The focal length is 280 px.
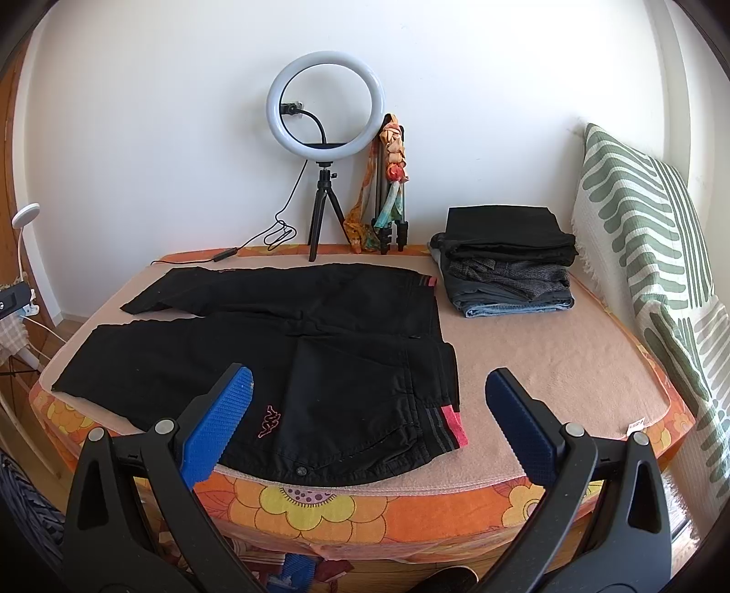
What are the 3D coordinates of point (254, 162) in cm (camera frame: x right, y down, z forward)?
(-28.5, -31.9, 62.2)

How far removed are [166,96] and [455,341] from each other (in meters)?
0.95

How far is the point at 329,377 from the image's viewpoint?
318mm

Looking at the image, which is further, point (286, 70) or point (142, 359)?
point (286, 70)

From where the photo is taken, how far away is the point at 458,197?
2.162 feet

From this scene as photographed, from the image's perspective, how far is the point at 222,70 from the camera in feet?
1.60

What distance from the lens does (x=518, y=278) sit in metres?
0.42

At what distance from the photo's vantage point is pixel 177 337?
1.215 ft

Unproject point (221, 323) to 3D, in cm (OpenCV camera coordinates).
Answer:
(-22.7, 5.5, 39.8)

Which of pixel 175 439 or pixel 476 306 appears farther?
pixel 476 306

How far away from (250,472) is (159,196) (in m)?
0.82

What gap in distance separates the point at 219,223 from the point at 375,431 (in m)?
0.70

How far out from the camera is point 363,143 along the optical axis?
540 millimetres

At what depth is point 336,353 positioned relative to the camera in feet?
1.14

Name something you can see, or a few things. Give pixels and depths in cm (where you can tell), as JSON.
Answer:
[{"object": "tripod", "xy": [324, 182], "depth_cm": 60.1}, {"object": "bed", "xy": [561, 365], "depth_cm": 33.1}, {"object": "green-striped pillow", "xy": [648, 256]}]

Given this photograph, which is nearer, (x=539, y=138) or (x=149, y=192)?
(x=539, y=138)

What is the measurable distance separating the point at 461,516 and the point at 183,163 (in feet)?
3.03

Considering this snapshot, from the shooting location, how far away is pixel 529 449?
2.64 inches
